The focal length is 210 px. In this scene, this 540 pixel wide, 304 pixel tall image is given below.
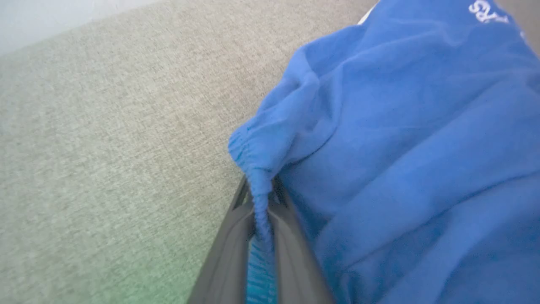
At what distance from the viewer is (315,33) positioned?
0.569 feet

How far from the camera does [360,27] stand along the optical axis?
0.559 feet

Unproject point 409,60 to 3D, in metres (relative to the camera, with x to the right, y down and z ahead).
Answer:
(0.104, -0.063, 0.151)

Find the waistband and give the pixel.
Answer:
(252, 147)

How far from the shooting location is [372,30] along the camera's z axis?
0.552 ft

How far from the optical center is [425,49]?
0.514 feet

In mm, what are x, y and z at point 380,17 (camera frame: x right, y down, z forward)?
(95, -109, 173)

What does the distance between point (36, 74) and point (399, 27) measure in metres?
0.27

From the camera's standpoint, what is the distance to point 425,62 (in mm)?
154

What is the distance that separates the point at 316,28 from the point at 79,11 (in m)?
0.27

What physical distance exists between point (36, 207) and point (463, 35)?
0.30m

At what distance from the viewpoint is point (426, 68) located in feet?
0.50

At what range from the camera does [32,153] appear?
104mm

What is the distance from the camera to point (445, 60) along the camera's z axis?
15.7 centimetres
